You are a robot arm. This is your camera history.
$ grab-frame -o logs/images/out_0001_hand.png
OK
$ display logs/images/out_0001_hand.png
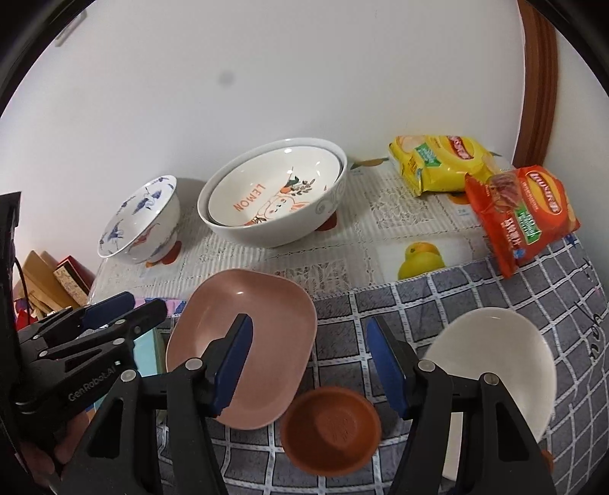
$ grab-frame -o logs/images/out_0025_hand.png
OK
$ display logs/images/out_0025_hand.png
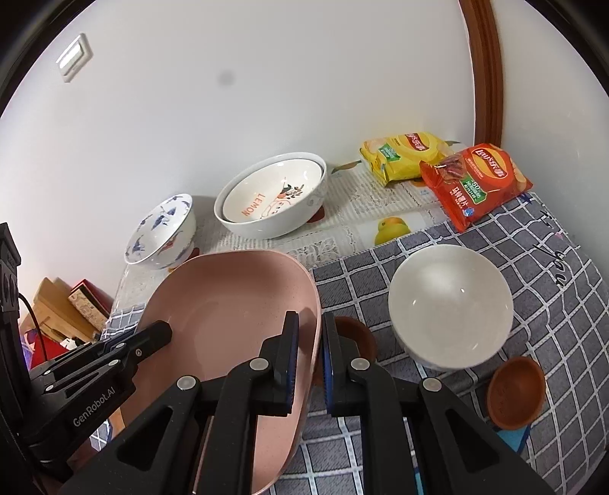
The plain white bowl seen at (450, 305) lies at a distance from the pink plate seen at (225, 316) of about 212mm.
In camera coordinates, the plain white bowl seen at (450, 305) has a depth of 206mm.
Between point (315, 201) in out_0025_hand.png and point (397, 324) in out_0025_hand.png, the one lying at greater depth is point (315, 201) in out_0025_hand.png.
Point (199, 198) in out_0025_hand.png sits 463mm from the camera.
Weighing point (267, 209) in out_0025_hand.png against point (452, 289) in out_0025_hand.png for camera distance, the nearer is point (452, 289) in out_0025_hand.png.
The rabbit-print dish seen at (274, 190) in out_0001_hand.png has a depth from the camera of 343mm.
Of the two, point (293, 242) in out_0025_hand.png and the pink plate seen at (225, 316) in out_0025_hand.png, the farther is point (293, 242) in out_0025_hand.png.
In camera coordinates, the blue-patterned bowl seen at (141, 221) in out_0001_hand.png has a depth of 362mm.
